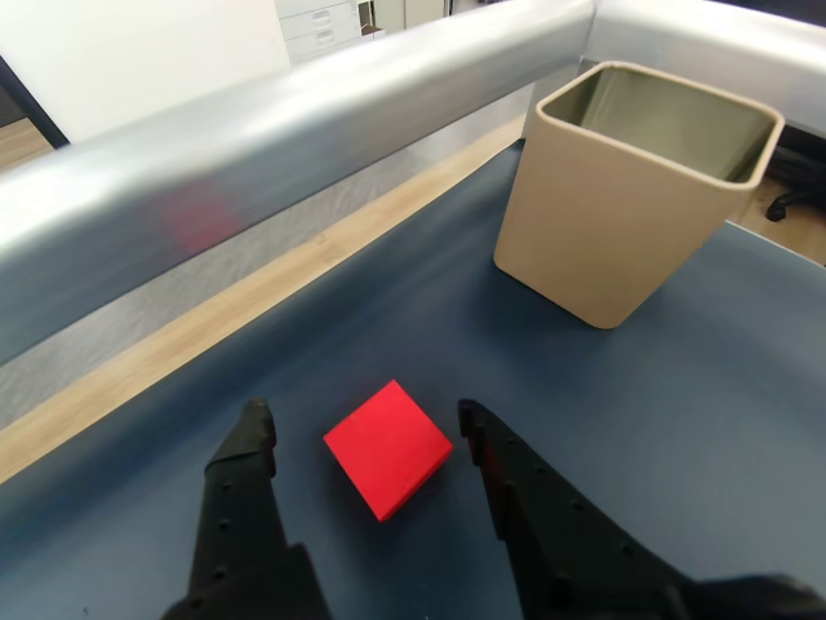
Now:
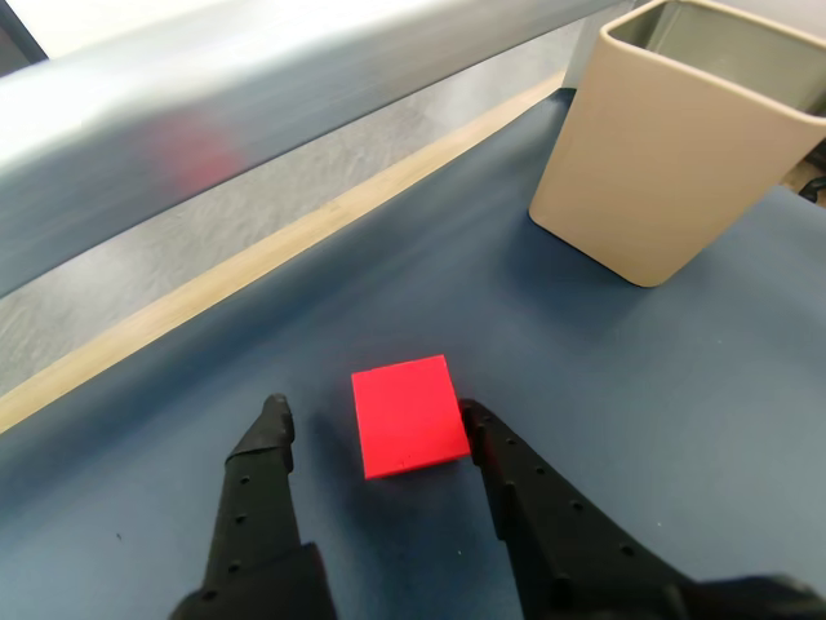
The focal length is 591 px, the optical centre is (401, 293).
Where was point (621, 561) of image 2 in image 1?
on the gripper
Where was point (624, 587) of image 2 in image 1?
on the gripper
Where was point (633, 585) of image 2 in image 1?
on the gripper
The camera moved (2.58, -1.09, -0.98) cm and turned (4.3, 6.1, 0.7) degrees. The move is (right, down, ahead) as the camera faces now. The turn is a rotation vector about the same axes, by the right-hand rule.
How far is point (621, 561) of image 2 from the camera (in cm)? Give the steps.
Same point in image 1: it moves with the camera, so can't triangulate
Depth by eye ≈ 7.7 cm
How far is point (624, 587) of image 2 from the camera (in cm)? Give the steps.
Same point in image 1: it moves with the camera, so can't triangulate
Depth by eye ≈ 7.1 cm
